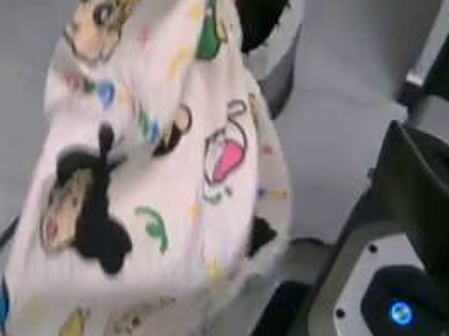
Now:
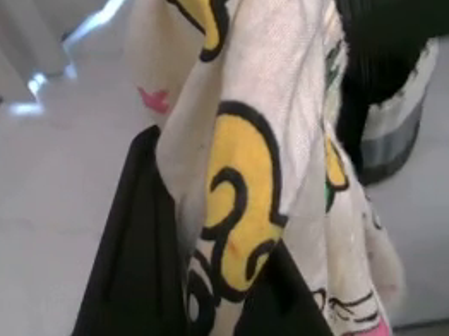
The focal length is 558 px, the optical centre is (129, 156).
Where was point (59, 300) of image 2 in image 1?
out of view
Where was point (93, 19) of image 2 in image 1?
out of view
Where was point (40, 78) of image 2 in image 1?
out of view
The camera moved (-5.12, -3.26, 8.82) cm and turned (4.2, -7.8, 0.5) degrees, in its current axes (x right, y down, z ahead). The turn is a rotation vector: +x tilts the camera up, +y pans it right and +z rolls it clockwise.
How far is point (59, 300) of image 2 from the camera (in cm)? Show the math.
In image 1: out of view, so can't triangulate
Depth by eye ≈ 131.6 cm
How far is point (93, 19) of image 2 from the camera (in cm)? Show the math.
In image 1: out of view, so can't triangulate
Depth by eye ≈ 185.0 cm
